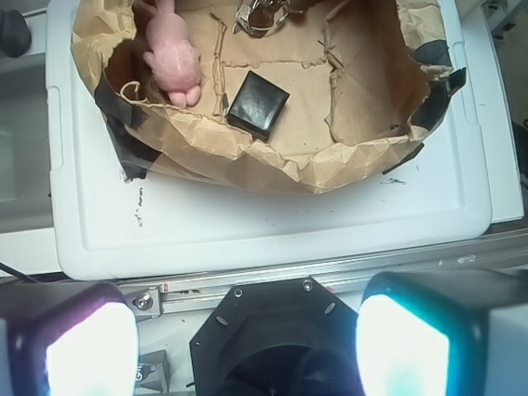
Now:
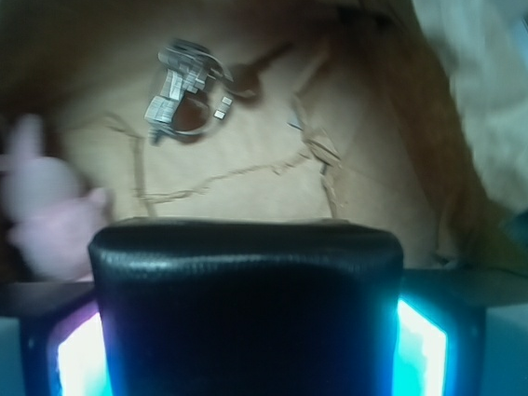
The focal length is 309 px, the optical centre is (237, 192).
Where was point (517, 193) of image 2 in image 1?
[412, 41]
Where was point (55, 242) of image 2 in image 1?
[172, 59]
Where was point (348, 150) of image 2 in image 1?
[350, 63]
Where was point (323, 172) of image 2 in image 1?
[332, 72]
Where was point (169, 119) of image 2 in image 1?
[248, 19]
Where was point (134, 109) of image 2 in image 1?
[227, 10]
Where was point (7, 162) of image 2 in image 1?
[155, 10]
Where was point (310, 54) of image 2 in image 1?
[340, 4]
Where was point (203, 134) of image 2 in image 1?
[265, 34]
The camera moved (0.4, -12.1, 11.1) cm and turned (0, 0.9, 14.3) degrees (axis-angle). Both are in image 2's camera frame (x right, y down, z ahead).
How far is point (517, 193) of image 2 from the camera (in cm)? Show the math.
Match in image 1: (412, 41)
Lens distortion: too large to triangulate
Estimated depth ≈ 7.8 cm
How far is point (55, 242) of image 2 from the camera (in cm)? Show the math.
Match in image 1: (172, 59)
Lens distortion: too large to triangulate
Estimated depth ≈ 14.8 cm
